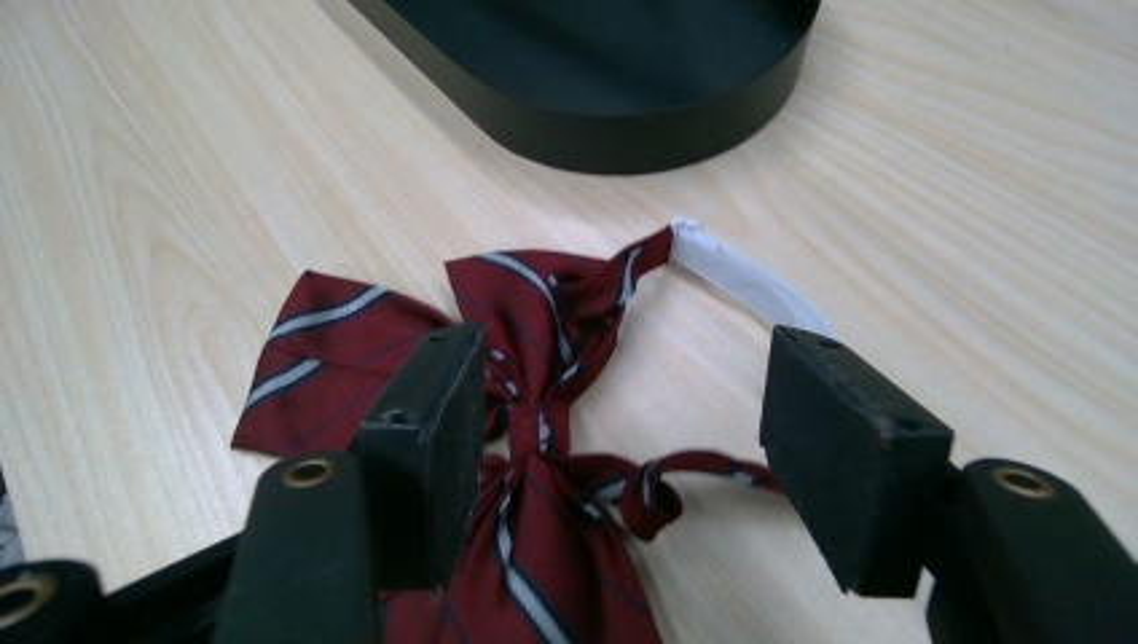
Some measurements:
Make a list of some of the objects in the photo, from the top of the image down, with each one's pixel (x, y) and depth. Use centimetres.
1. black tray: [602, 87]; 24.4 cm
2. red striped bow tie: [546, 559]; 14.4 cm

